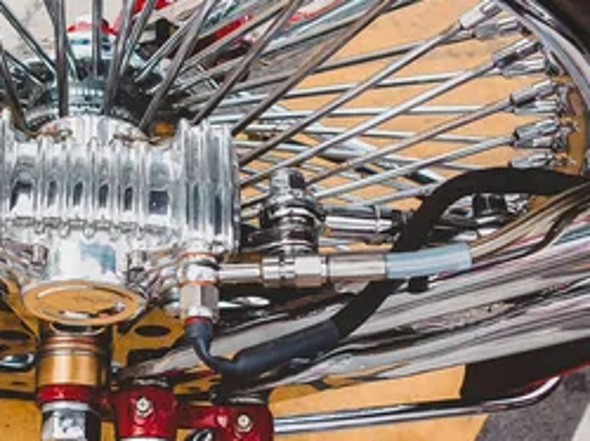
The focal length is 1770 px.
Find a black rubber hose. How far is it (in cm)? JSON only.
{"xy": [374, 291], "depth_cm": 66.3}
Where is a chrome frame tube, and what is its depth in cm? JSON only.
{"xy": [518, 298], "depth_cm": 68.8}
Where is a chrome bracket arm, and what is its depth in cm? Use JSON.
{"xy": [371, 420], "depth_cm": 81.2}
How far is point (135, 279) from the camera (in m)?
0.657
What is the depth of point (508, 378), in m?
0.792
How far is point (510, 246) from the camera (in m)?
0.652
